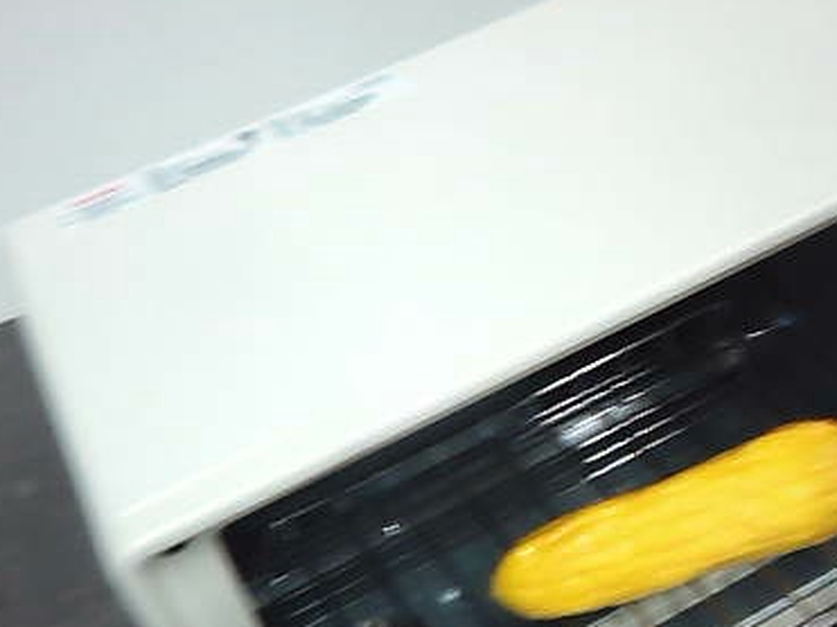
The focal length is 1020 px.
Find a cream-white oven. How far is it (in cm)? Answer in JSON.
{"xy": [562, 172], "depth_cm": 34.2}
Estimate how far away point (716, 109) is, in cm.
34.7
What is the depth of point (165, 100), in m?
0.694
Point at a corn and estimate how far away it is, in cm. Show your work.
Location: (686, 517)
Edges: (667, 478), (700, 577)
Size in the image = √((700 − 667)² + (577 − 478)²) = 104 px
Real size ≈ 3.5 cm
Distance from the camera = focal length × real size / size in the image = 1020 × 3.5 / 104 = 34.3 cm
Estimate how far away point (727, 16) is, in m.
0.396
